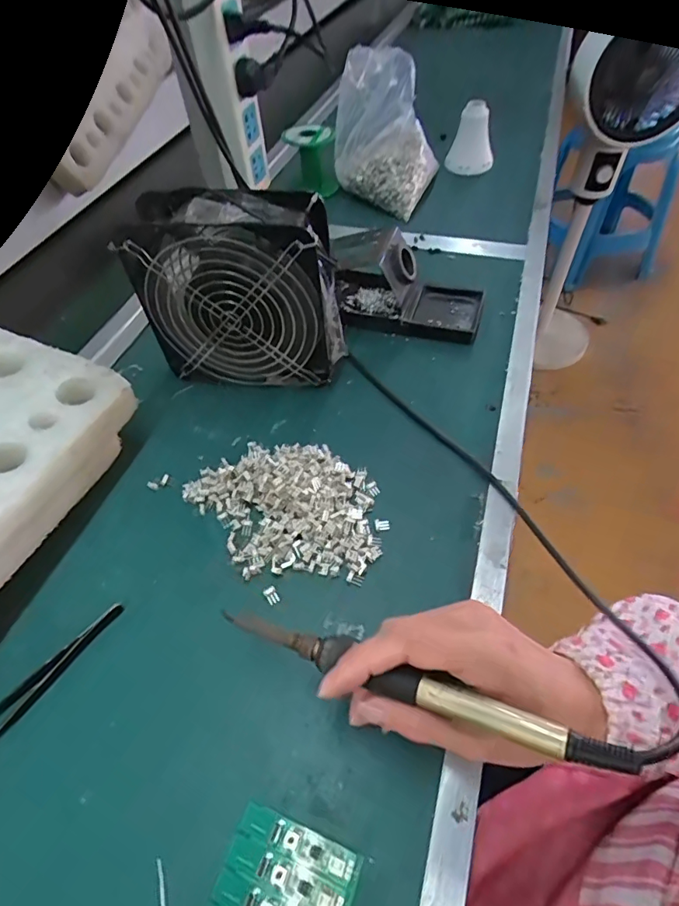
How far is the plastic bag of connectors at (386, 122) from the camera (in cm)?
58.7
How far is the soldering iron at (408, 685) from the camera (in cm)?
23.2
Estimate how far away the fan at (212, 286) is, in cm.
40.1
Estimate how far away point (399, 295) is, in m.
0.434
